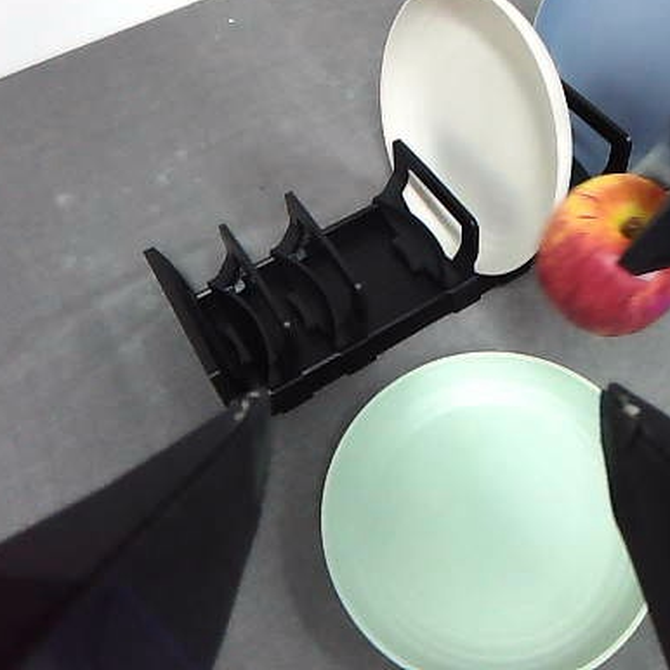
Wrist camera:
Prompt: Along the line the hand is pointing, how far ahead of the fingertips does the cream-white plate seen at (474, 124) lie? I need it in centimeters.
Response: ~43.7 centimeters

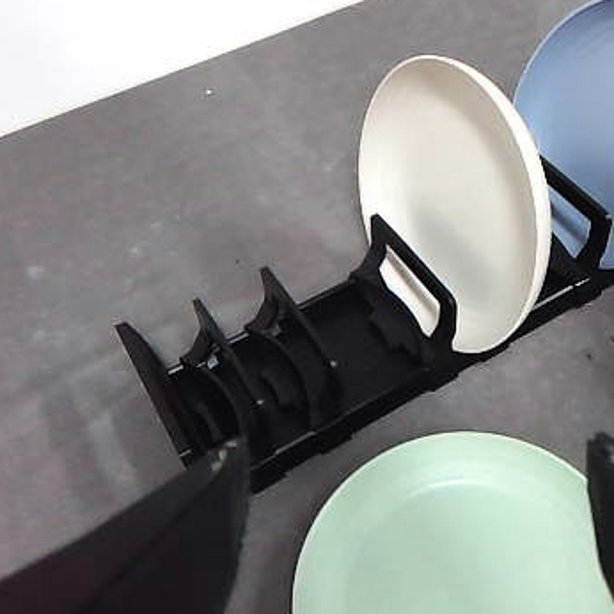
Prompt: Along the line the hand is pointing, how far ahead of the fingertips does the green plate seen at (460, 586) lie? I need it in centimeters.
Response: ~27.7 centimeters

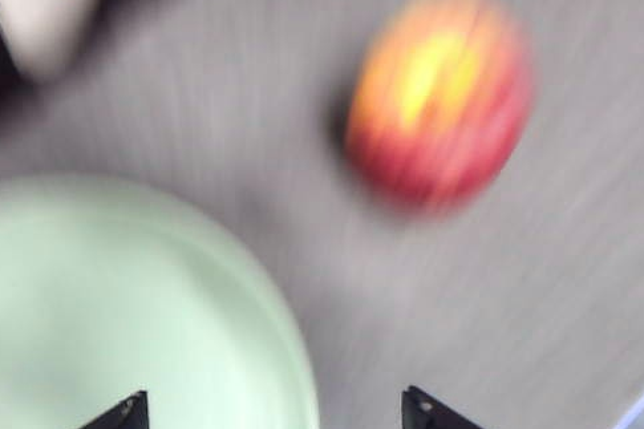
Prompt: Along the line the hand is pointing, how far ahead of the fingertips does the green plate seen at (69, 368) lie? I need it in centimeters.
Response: ~11.6 centimeters

